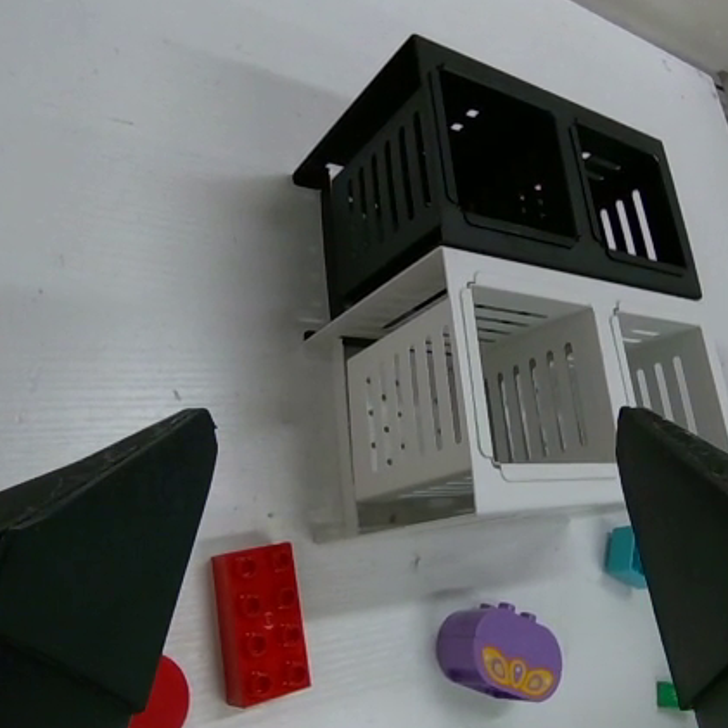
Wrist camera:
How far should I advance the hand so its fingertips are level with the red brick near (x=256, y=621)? 0.010 m
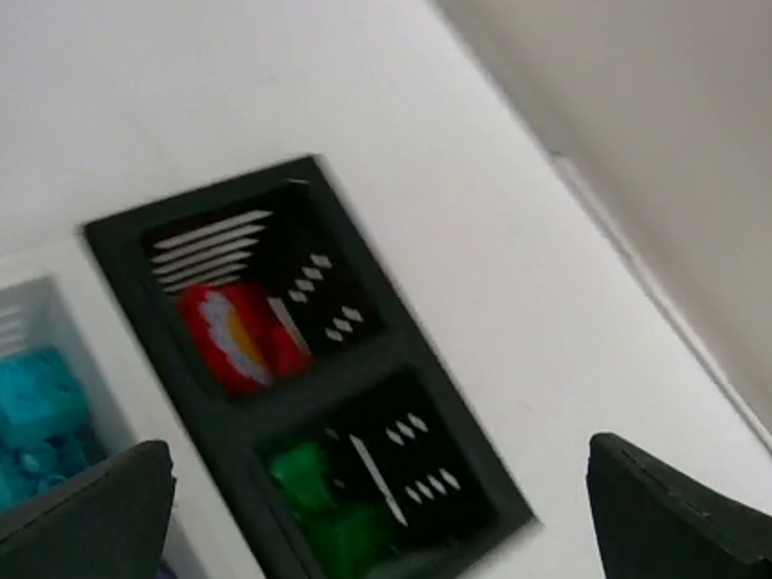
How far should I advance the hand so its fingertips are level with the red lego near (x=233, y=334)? 0.150 m
